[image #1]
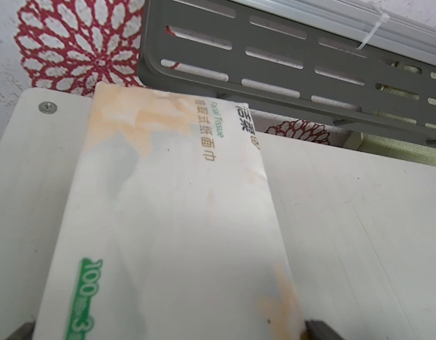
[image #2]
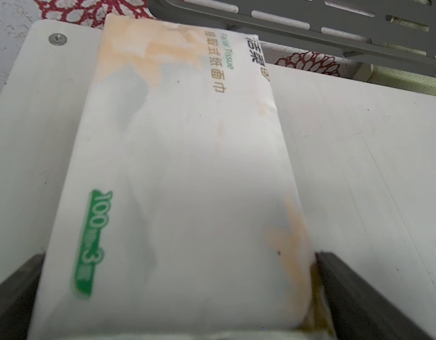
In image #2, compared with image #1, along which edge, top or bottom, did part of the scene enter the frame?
Bottom.
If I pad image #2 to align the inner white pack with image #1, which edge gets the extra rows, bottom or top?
Top.
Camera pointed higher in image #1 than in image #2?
Yes.
